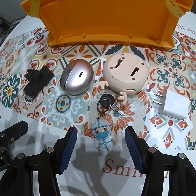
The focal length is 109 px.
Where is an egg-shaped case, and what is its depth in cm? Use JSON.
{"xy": [76, 79], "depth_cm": 15.7}
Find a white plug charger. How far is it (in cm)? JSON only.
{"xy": [172, 105], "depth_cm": 13.1}
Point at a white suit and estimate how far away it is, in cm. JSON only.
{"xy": [102, 138], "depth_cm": 13.5}
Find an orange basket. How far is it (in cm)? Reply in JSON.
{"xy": [107, 16], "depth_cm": 14.3}
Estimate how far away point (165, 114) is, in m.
0.146
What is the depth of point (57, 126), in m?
0.170
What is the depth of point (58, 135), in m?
0.166
